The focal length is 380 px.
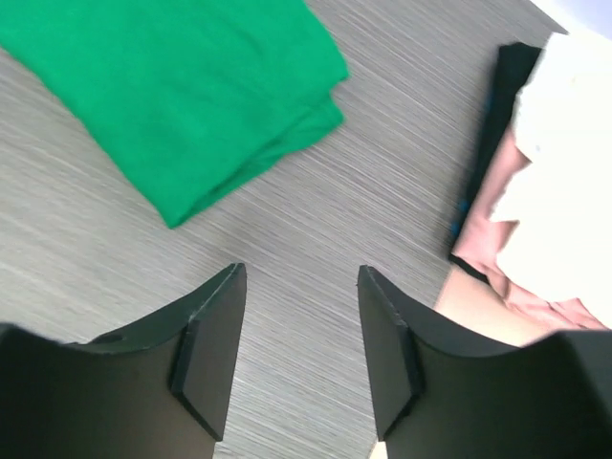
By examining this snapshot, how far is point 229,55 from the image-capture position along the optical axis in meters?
0.293

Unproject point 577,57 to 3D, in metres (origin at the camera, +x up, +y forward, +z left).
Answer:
(0.142, 0.307, -0.223)

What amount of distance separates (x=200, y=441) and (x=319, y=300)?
0.226 metres

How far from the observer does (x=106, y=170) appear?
286 millimetres

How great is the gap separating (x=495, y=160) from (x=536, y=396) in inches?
13.10

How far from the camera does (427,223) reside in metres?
0.355

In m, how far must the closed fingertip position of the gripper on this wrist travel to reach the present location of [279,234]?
0.169

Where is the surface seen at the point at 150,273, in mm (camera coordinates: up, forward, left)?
(-34, 286, 120)

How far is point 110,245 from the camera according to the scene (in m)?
0.281

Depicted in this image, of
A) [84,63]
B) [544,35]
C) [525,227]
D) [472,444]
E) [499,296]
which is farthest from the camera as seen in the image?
[544,35]

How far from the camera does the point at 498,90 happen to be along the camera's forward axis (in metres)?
0.362

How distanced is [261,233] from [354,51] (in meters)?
0.197

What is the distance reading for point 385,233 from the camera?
342 mm

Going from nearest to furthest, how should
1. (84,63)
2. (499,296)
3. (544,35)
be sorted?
(84,63)
(499,296)
(544,35)

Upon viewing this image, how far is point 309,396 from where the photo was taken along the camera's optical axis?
1.007ft

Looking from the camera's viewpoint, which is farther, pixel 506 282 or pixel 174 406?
pixel 506 282

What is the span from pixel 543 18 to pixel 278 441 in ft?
1.721

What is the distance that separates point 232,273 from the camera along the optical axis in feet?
0.436

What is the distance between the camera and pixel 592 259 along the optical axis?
29.2cm

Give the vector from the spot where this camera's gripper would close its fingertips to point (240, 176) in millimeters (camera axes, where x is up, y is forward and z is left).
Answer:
(61, 154, 51)

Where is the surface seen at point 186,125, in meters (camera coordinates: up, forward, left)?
(0.077, 0.277, 0.089)

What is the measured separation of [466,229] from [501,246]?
0.102 feet

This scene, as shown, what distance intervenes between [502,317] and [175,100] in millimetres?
349

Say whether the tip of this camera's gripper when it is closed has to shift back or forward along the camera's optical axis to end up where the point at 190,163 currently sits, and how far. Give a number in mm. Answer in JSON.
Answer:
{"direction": "forward", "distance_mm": 127}

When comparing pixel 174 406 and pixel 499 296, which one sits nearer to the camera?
pixel 174 406

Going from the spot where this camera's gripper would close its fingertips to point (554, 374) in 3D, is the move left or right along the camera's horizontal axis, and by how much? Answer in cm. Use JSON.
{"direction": "right", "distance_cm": 3.0}
